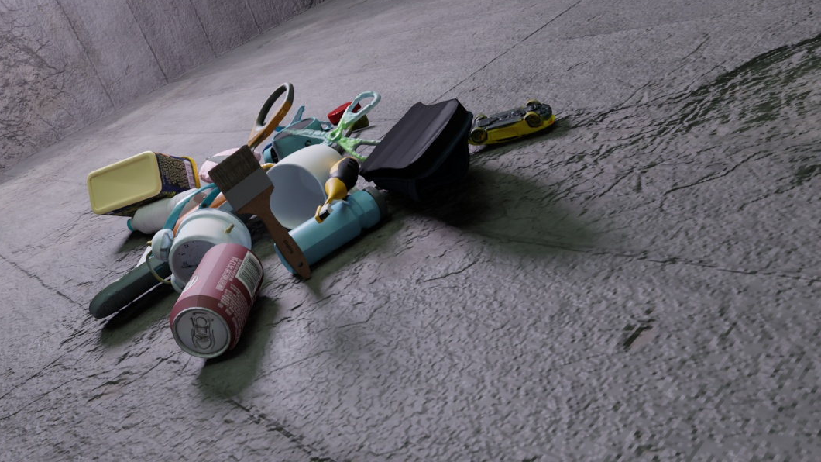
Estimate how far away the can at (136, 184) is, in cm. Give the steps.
Edge pixels: (90, 205), (196, 164)
Physical span parallel to the image plane ≈ 17.3 cm
Apparent span = √((196 - 90)² + (205 - 164)²) = 114 px
Focal length ≈ 710 px
Depth = focal length · physical span / apparent span = 710 · 17.3 / 114 = 107.7 cm
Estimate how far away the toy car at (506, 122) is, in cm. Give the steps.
Edge pixels: (468, 136), (552, 111)
Physical span parallel to the image plane ≈ 9.8 cm
Apparent span = √((552 - 468)² + (136 - 111)²) = 88 px
Depth = focal length · physical span / apparent span = 710 · 9.8 / 88 = 79.1 cm
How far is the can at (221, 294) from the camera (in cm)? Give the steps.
Edge pixels: (244, 246), (190, 355)
Physical span parallel to the image plane ≈ 11.1 cm
Apparent span = √((244 - 190)² + (355 - 246)²) = 122 px
Depth = focal length · physical span / apparent span = 710 · 11.1 / 122 = 64.6 cm
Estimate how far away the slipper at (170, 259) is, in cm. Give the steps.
Edge pixels: (90, 313), (243, 218)
Physical span parallel to the image plane ≈ 21.3 cm
Apparent span = √((243 - 90)² + (313 - 218)²) = 180 px
Depth = focal length · physical span / apparent span = 710 · 21.3 / 180 = 84.0 cm
